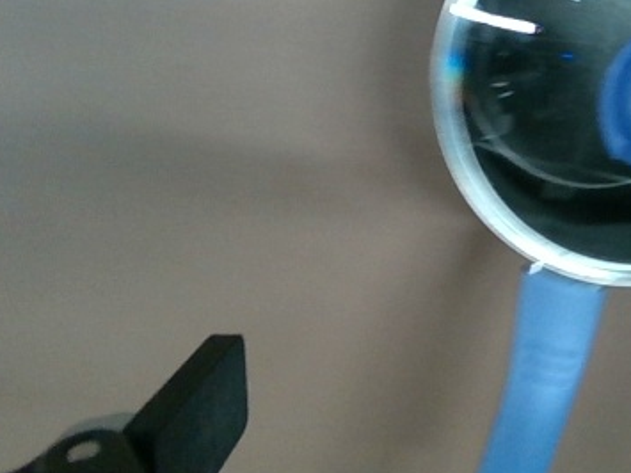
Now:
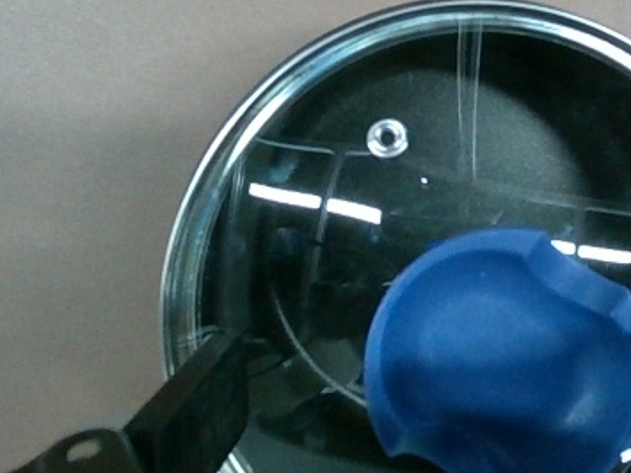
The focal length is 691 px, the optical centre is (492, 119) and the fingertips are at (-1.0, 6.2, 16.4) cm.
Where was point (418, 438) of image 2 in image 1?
[627, 149]
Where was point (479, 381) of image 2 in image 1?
out of view
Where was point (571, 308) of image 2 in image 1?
out of view
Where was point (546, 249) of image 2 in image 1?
out of view
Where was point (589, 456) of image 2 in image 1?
out of view
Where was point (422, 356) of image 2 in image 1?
out of view
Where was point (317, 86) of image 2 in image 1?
out of view
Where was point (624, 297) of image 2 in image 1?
out of view
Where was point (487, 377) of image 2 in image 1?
out of view
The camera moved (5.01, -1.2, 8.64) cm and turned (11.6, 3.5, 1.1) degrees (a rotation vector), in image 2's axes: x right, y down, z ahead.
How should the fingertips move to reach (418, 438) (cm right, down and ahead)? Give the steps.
In image 1: (627, 149)
Lens distortion: small
Without the rotation = (627, 149) rotated by (-11.6, -3.5, -1.1) degrees = (589, 289)
Parallax in x = 589 - 418 = 171 px
Pixels from centre = 589 - 492 = 97 px
Depth = (focal length * move right - pixels from centre * move ahead) / parallax = (691 * 5.01 - 97 * 8.64) / 171 = (3461.91 - 838.08) / 171 = 2623.83 / 171 = 15.3 cm
Right of the camera = (x - centre x) * depth / focal length = (418 - 492) * 15.3 / 691 = -1.6 cm
Down from the camera = (y - centre y) * depth / focal length = (438 - 119) * 15.3 / 691 = 7.1 cm
From the fingertips = (right, down, depth) - fingertips = (-1.6, 7.1, 15.3) - (-1.0, 6.2, 16.4) = (-0.6, 0.9, -1.1) cm
Between the fingers? yes
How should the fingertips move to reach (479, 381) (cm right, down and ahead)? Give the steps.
In image 1: out of view, so can't triangulate
Estimated depth: about 15.1 cm
Right of the camera = (x - centre x) * depth / focal length = (479 - 492) * 15.1 / 691 = -0.3 cm
Down from the camera = (y - centre y) * depth / focal length = (381 - 119) * 15.1 / 691 = 5.7 cm
From the fingertips = (right, down, depth) - fingertips = (-0.3, 5.7, 15.1) - (-1.0, 6.2, 16.4) = (0.7, -0.5, -1.3) cm
Between the fingers? yes
